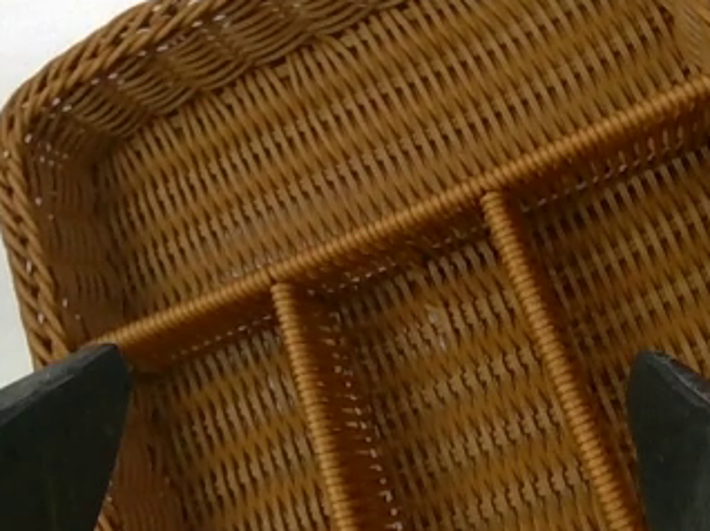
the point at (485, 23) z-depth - 36 cm
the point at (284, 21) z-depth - 37 cm
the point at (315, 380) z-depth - 31 cm
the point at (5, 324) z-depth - 43 cm
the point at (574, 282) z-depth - 34 cm
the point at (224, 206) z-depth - 39 cm
